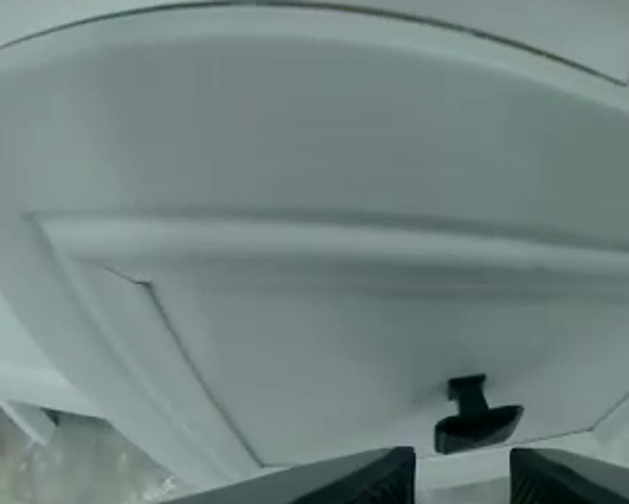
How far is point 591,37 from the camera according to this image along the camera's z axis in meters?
0.154

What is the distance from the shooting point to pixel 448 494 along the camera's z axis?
417 mm

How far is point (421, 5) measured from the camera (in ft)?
0.589

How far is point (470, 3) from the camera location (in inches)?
6.71

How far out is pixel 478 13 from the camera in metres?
0.172
